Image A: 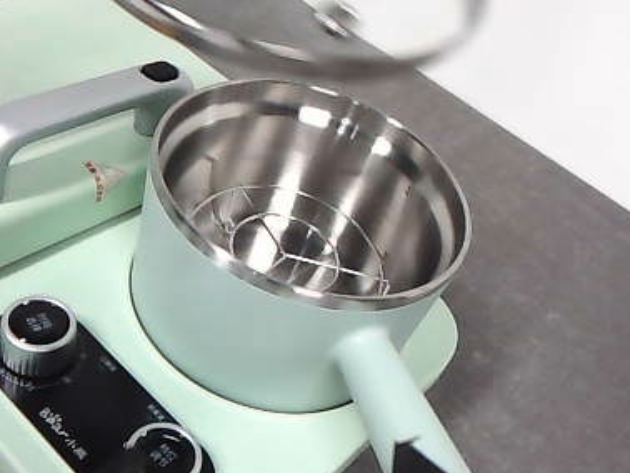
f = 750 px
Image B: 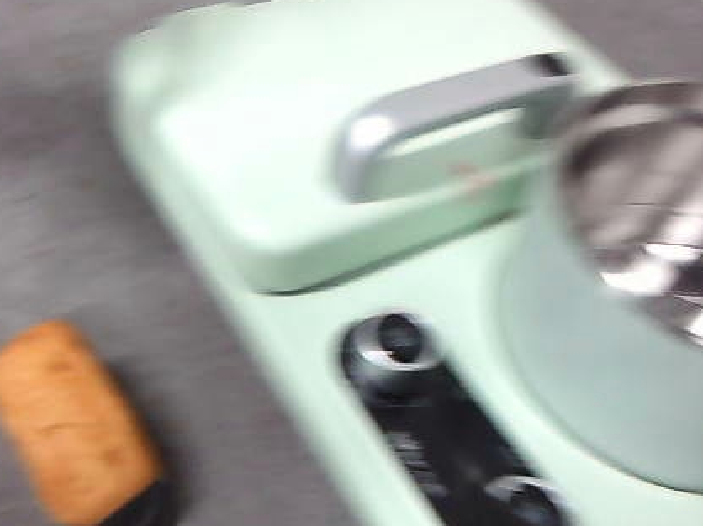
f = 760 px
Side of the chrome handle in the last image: right.
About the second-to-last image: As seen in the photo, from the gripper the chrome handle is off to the left.
